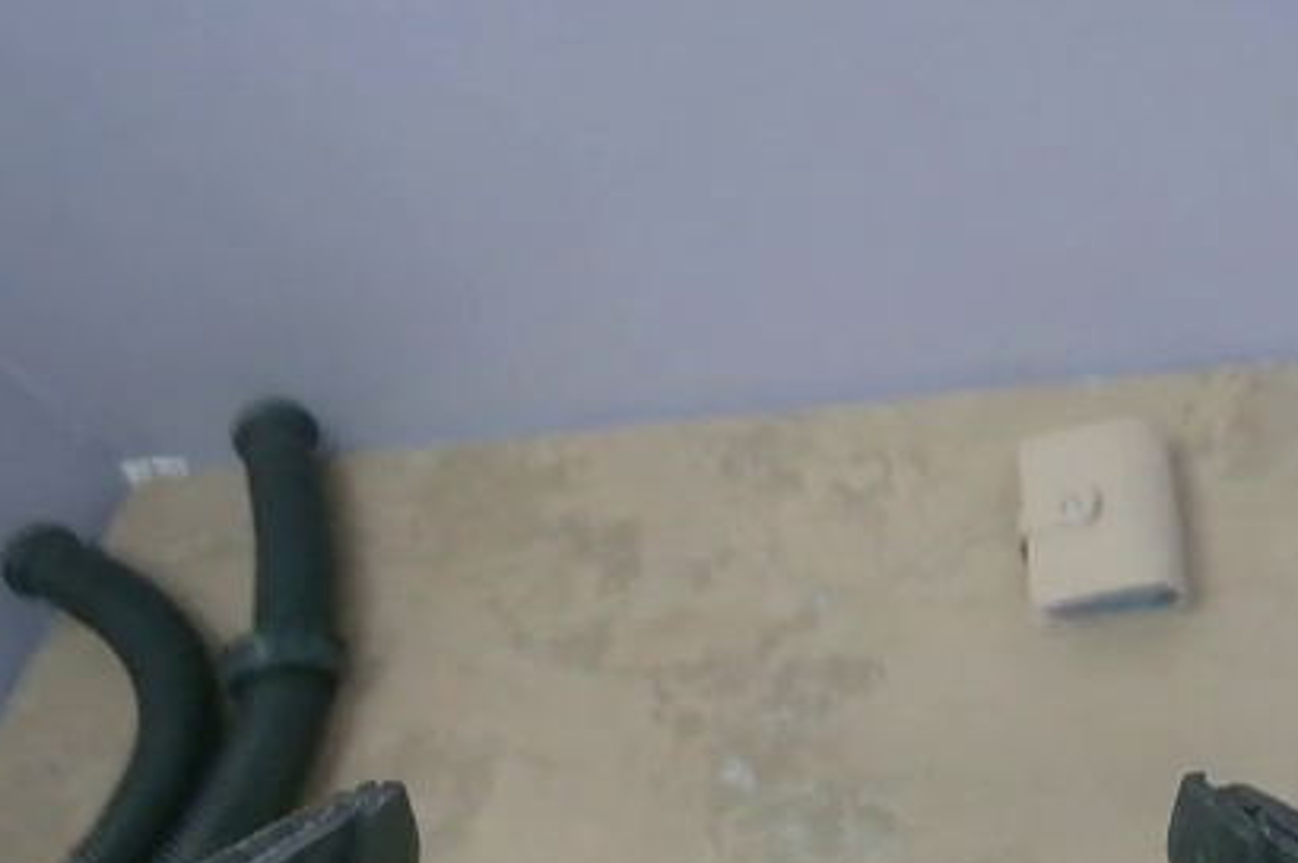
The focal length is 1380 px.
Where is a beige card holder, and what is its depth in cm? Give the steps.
Location: (1099, 499)
Edges: (1024, 529), (1175, 509)
Size in pixels = √((1175 - 1024)² + (529 - 509)²) = 152 px
Physical size ≈ 7.3 cm
Distance = focal length × physical size / size in pixels = 1380 × 7.3 / 152 = 66.3 cm
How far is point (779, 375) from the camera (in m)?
0.806
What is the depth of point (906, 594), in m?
0.711
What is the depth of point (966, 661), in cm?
67.4
